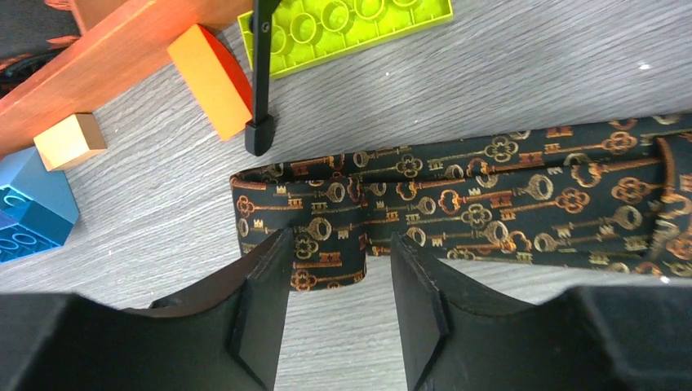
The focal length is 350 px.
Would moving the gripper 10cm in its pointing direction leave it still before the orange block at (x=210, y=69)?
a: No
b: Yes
a: No
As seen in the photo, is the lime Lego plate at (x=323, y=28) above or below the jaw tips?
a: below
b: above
b: above
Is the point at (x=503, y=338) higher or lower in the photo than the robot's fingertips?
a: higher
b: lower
b: lower
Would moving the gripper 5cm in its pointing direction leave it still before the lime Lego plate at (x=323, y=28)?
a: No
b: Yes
b: Yes
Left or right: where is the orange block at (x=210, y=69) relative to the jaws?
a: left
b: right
a: left
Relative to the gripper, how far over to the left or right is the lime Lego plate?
left 0.7cm
